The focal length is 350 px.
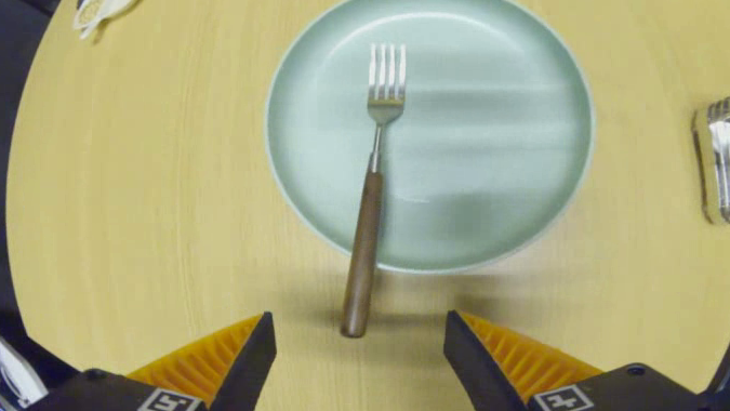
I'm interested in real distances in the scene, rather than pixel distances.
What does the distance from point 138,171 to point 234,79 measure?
126 mm

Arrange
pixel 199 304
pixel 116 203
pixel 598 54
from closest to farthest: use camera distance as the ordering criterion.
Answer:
pixel 598 54, pixel 199 304, pixel 116 203

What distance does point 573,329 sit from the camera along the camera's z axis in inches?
7.25

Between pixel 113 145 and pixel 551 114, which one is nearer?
pixel 551 114

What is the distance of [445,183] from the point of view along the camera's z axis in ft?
0.675

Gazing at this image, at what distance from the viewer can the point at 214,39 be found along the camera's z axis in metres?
0.252

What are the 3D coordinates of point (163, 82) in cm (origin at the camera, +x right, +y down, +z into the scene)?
(-18.4, -12.3, 25.9)

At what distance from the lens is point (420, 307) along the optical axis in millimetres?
209

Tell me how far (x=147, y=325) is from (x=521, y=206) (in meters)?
0.318

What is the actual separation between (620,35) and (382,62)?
0.650 feet

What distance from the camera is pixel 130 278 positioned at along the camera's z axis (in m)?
0.256

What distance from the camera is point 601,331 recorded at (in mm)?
179

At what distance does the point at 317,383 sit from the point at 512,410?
18.0cm

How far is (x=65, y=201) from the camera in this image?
0.280m

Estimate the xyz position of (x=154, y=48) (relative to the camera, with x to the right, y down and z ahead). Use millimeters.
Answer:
(-214, -174, 267)

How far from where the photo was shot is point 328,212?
211 mm

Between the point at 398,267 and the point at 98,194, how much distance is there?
0.293 m

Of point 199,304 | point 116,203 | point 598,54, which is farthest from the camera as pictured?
point 116,203

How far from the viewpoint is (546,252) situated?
0.634ft

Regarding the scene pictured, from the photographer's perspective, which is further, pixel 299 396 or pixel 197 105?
pixel 197 105

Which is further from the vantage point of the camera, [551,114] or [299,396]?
[299,396]

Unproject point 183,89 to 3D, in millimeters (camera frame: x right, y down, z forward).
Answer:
(-157, -111, 254)

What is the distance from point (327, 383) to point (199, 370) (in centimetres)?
14.9
